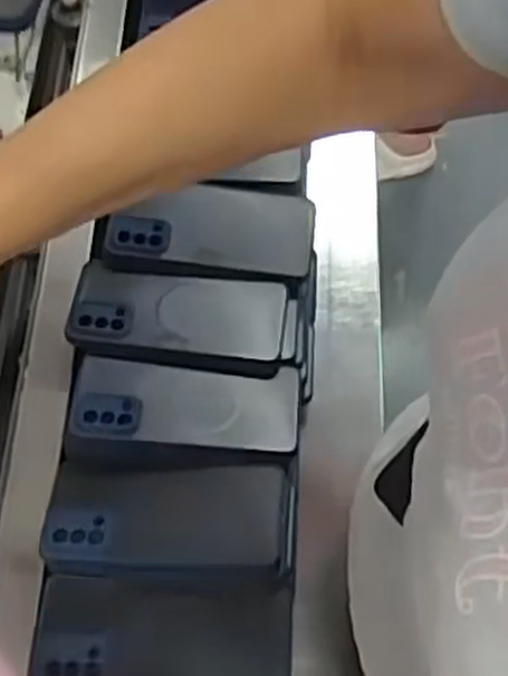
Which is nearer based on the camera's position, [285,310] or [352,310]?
[285,310]

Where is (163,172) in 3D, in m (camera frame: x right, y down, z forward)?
(-0.038, -0.069, 0.355)

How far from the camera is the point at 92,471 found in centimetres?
60.8

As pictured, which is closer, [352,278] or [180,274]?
[180,274]

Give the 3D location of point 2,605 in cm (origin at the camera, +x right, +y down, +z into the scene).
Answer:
(-20.7, 22.0, 70.1)

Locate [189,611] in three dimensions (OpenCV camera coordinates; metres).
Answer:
(-0.042, 0.178, 0.554)

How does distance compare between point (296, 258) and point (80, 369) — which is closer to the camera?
point (80, 369)

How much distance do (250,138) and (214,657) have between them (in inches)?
13.34

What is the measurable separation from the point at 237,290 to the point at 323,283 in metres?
0.133

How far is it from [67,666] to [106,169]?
33.9cm

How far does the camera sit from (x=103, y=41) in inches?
33.10

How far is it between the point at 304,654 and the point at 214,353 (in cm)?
27.0

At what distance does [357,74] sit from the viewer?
353 mm

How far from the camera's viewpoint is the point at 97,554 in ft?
1.839

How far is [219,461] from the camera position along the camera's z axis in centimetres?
59.5

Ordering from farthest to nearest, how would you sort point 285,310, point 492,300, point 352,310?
point 352,310, point 285,310, point 492,300

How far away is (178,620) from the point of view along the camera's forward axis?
551 millimetres

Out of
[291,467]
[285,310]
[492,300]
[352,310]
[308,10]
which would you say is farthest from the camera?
[352,310]

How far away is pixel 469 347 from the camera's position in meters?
0.282

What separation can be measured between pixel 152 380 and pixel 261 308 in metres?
0.103

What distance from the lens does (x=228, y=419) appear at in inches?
23.62

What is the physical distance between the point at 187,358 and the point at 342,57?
314mm

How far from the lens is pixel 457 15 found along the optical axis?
0.312 meters
